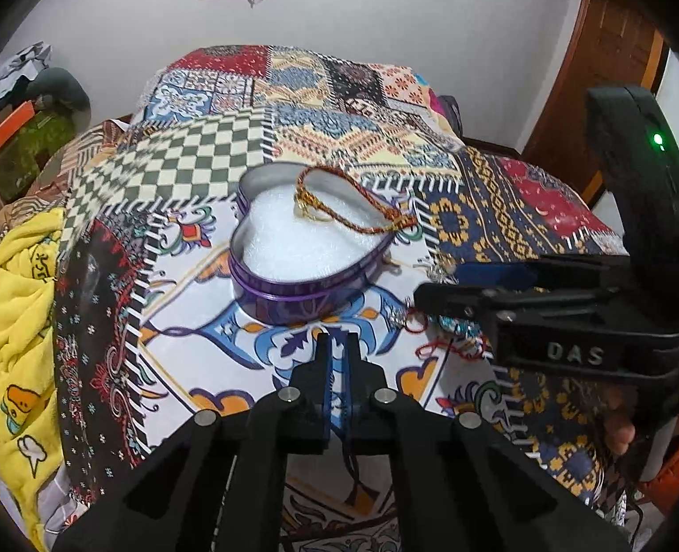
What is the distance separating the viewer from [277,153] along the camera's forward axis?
206mm

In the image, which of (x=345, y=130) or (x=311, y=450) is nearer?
(x=311, y=450)

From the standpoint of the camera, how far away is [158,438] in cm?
8.8

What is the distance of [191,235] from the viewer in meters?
0.155

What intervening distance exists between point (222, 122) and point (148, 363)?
0.214m

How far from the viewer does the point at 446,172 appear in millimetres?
221

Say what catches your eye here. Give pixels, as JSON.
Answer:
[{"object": "yellow cartoon blanket", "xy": [17, 307]}]

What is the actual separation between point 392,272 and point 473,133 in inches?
79.56

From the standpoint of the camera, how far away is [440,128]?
614 millimetres

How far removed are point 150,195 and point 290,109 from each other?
0.168 metres

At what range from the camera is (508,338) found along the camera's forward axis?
78mm

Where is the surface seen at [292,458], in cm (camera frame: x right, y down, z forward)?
(-1.9, 7.3, 9.1)

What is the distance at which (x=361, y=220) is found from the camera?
0.510ft

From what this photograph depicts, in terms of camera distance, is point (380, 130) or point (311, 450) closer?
point (311, 450)

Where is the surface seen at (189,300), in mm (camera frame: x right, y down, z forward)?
(-81, 14, 131)

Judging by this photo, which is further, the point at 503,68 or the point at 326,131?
the point at 503,68

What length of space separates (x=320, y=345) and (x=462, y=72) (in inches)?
72.44

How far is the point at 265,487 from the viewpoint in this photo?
0.145 ft
